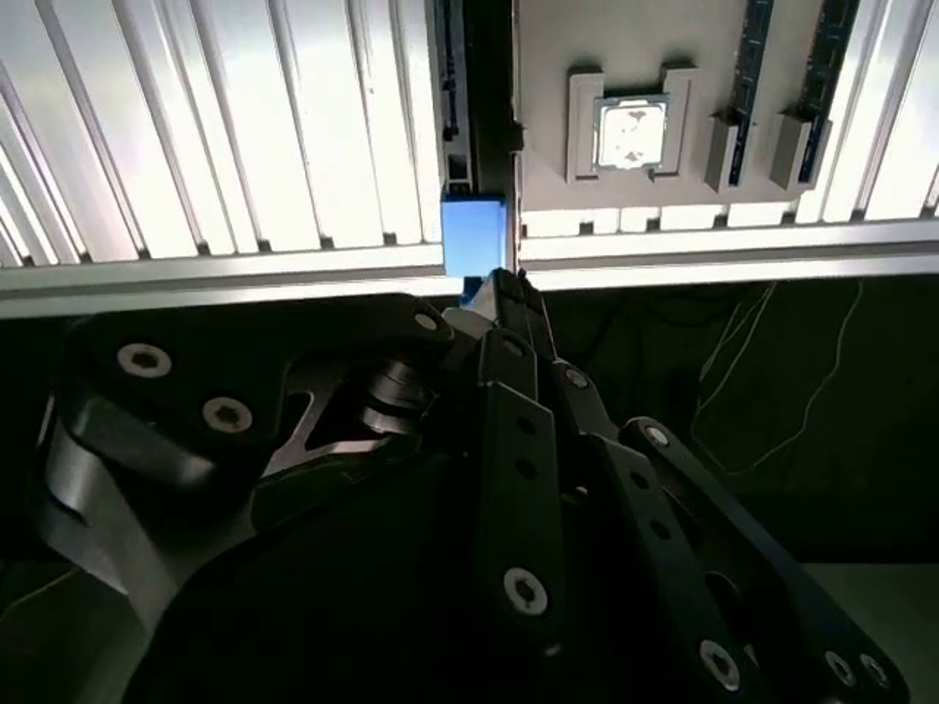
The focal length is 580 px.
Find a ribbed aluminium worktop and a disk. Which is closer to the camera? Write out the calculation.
Ribbed aluminium worktop: pixel (222, 131), depth ~ 32.4 cm
Disk: pixel (479, 233), depth ~ 18.6 cm
Compare the depths: 18.6 < 32.4
Closer to the camera: disk
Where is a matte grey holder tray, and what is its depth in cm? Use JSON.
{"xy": [545, 104], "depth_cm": 30.4}
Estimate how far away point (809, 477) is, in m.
1.616
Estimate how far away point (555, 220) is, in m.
0.348
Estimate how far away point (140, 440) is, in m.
0.067
